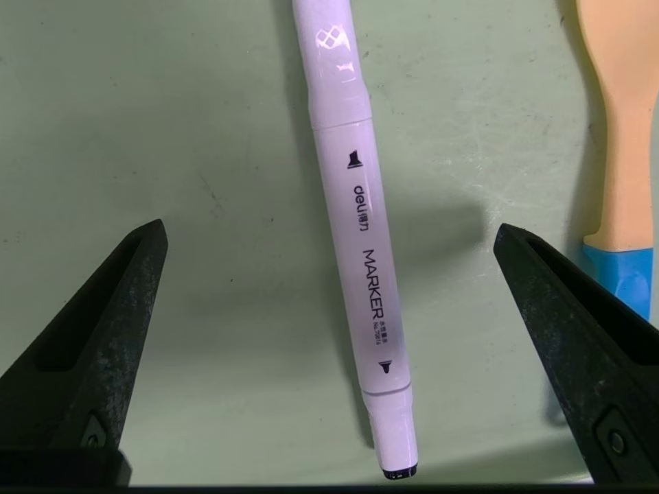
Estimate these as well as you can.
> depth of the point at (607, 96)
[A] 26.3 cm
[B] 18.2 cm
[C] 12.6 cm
C
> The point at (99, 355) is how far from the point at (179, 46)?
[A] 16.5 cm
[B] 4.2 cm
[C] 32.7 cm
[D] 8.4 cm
D
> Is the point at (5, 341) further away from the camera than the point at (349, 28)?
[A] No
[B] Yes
B
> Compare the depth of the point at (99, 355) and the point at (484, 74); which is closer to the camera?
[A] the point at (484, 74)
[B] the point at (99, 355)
B
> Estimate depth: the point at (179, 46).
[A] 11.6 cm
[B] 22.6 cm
A
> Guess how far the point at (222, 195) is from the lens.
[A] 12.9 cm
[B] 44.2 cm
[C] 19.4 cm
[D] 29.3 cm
A
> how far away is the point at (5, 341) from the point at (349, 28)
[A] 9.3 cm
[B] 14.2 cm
B
